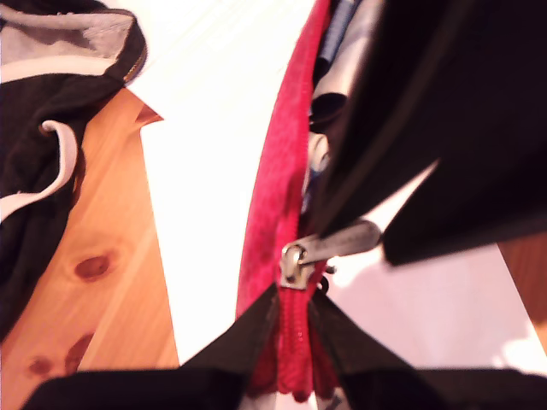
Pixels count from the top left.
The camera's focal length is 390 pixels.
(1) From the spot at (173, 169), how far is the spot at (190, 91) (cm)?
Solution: Approximately 6.4 centimetres.
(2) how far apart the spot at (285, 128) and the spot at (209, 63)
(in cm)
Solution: 19.8 centimetres or so.
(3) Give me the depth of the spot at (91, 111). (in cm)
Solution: Roughly 29.4 centimetres from the viewpoint.
